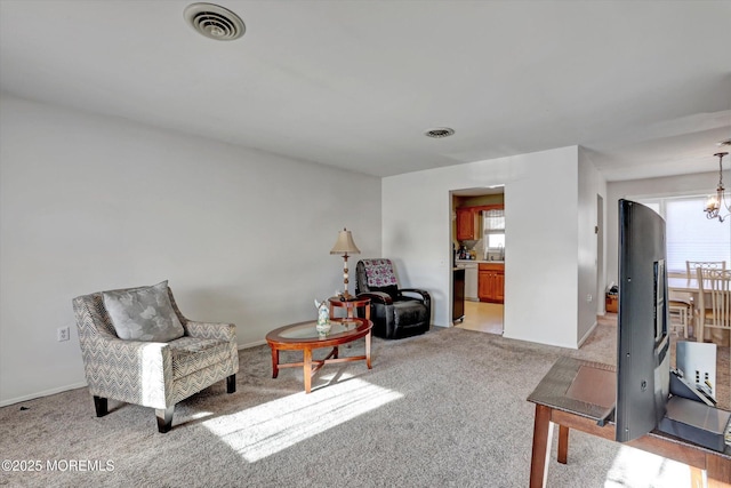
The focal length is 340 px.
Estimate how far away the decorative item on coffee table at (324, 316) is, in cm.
312.3
